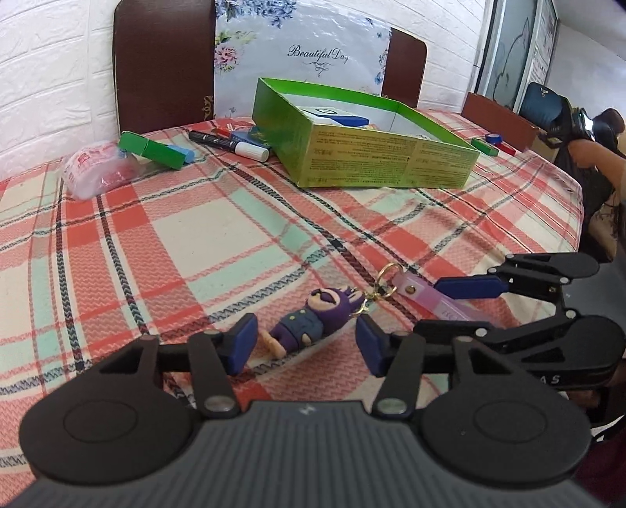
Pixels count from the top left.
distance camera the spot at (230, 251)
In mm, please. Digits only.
218
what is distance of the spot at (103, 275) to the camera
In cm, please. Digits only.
17.8
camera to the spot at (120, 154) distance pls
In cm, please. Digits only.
25.8
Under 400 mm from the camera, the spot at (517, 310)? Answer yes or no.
Yes.
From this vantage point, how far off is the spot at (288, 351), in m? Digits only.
0.153
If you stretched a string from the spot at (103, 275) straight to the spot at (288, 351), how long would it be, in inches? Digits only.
5.8
